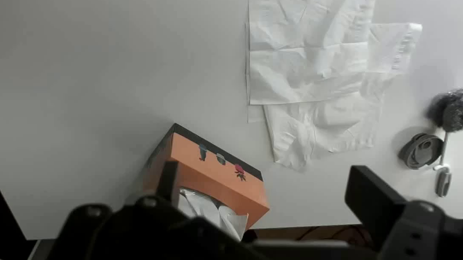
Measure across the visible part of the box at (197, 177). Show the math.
Actual span ≈ 26.1 cm
Edges: (153, 152), (263, 214)
Apparent span = √((263 - 153)² + (214 - 152)²) = 126 px
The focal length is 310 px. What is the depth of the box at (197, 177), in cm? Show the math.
Depth = focal length · actual span / apparent span = 310 · 26.1 / 126 = 64.2 cm
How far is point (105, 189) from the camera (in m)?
0.76
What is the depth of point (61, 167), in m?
0.72
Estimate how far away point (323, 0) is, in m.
0.53
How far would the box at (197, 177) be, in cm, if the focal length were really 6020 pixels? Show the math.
Depth = focal length · actual span / apparent span = 6020 · 26.1 / 126 = 1247.0 cm
